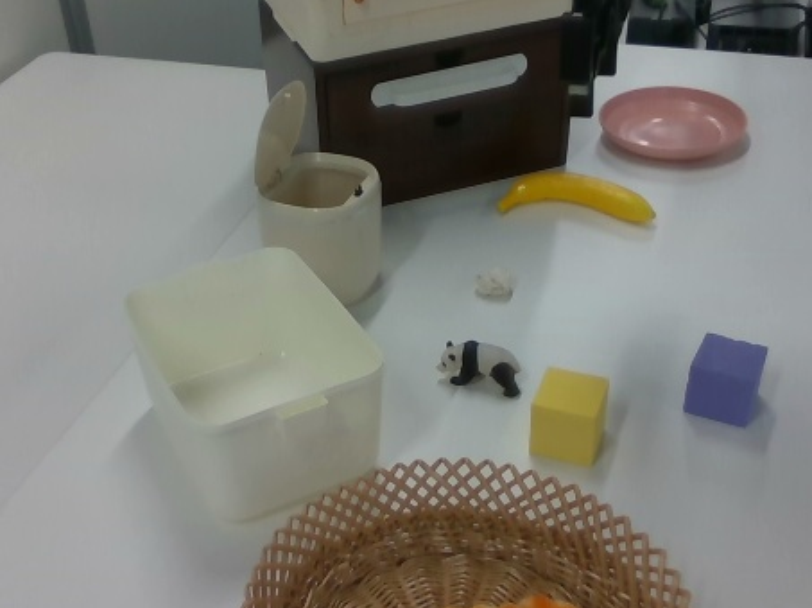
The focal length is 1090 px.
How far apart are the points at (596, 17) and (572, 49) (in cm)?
3.8
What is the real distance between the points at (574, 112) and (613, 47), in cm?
10.2
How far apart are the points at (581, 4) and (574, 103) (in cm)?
8.8
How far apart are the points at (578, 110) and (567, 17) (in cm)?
9.3
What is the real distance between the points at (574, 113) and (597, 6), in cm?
10.0
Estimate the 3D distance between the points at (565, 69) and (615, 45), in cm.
12.1
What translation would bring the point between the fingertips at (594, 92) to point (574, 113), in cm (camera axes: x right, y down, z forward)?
-2.6, 2.7, -3.3
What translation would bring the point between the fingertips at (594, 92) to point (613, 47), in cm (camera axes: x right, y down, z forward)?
2.2, -4.6, 1.1
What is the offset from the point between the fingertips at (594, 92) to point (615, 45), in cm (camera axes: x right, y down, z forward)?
2.3, -4.7, 0.9
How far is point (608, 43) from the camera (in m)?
1.059
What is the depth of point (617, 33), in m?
1.048
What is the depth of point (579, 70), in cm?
96.5
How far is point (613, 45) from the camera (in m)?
1.057
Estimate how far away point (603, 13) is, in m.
0.977
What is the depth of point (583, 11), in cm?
95.5
